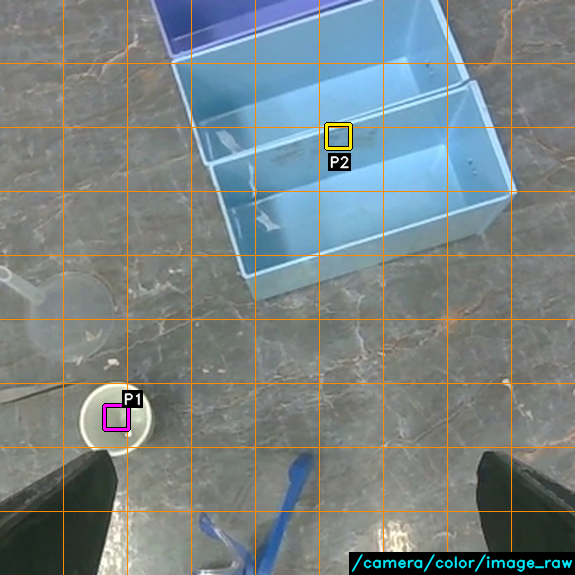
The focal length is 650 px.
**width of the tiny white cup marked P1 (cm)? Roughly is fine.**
5 centimeters

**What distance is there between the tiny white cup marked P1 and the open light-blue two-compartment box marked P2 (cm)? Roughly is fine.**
23 centimeters

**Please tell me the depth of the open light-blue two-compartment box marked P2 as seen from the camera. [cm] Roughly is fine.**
40 centimeters

